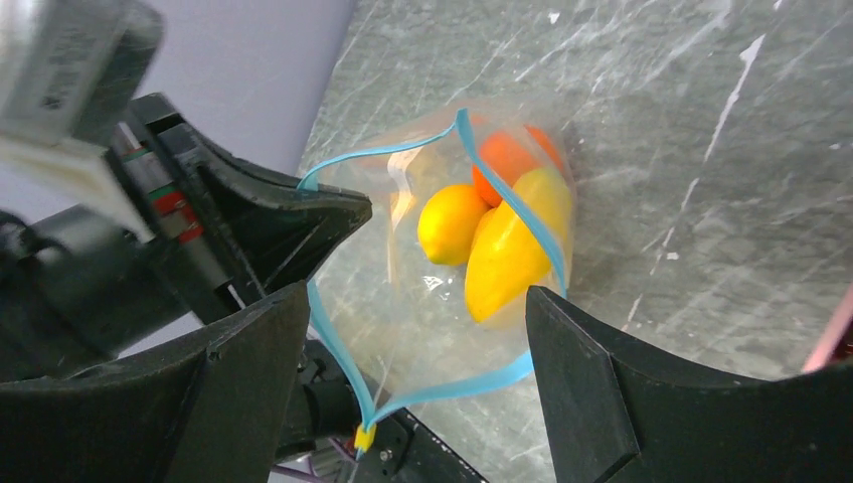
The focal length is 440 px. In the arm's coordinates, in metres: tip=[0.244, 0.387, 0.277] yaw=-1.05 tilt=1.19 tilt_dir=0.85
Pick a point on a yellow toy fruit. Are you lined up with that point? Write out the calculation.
Yellow toy fruit: pixel (454, 208)
Going straight down, the gripper lands at: (633, 314)
Gap right in the picture ≈ -0.122 m
Gap up in the picture ≈ 0.093 m
Picture right, in the arm's axes = (cos(yaw), sin(yaw)) = (cos(-1.05), sin(-1.05)) = (0.498, -0.867)
Picture up, in the arm's axes = (-sin(yaw), cos(yaw)) = (0.867, 0.498)
Move = gap right × picture right + gap up × picture up = -0.122 × (0.498, -0.867) + 0.093 × (0.867, 0.498) = (0.020, 0.152) m
Target = tip + move = (0.244, 0.387) + (0.020, 0.152) = (0.264, 0.539) m
Length of the move = √(0.020² + 0.152²) = 0.153 m
Lined up (within 0.02 m)? 0.153 ≥ 0.02, so no
